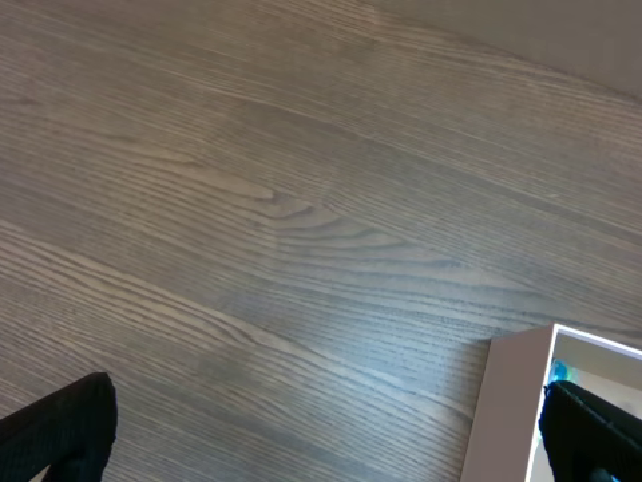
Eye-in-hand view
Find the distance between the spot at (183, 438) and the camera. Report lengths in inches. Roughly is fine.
~14 in
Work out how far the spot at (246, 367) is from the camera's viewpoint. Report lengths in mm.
~366 mm
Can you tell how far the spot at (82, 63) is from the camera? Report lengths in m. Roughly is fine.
~0.45 m
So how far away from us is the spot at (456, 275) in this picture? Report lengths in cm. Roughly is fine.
~40 cm
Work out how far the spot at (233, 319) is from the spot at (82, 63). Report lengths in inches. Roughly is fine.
~12 in
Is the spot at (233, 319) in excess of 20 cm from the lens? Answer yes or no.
yes
